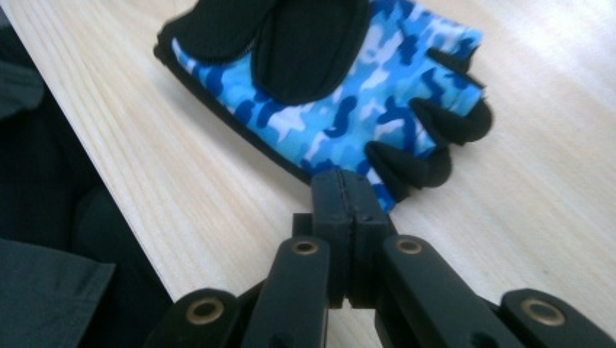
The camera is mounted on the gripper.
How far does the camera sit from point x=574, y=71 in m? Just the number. 0.147
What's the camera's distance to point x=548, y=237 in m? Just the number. 0.120
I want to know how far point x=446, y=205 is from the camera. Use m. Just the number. 0.124
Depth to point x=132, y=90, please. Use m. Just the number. 0.141
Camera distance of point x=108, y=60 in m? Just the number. 0.146
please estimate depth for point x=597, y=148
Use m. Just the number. 0.134
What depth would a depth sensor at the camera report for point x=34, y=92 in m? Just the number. 0.254
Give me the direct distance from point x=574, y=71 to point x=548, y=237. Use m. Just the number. 0.084
